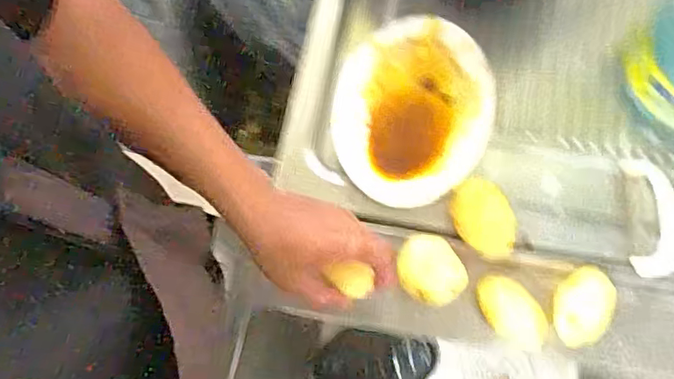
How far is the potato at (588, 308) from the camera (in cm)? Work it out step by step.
Edge pixels: (583, 266), (583, 348)
Actual size ≈ 8.1 cm
Size in the image = 348 − 266 = 82 px
Focal length ≈ 530 px
Distance = focal length × actual size / size in the image = 530 × 8.1 / 82 = 52.4 cm
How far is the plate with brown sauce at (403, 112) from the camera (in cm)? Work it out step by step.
Edge pixels: (410, 17), (410, 210)
Actual size ≈ 21.9 cm
Size in the image = 210 − 17 = 193 px
Distance = focal length × actual size / size in the image = 530 × 21.9 / 193 = 60.1 cm
